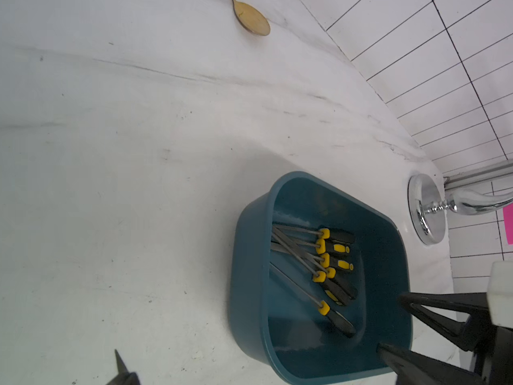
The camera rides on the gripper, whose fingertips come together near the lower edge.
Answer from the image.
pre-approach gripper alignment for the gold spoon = Left: 1.0cm; up: 15.1cm
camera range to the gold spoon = 32.3cm
